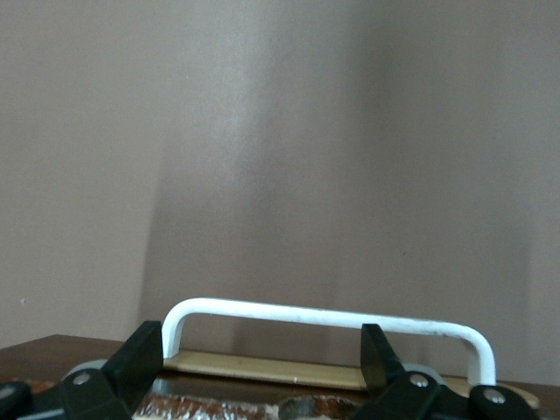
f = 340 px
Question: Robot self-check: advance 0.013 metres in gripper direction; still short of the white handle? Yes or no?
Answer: yes

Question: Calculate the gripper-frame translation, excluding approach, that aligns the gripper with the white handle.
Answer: 0.122 metres to the right, 0.018 metres down

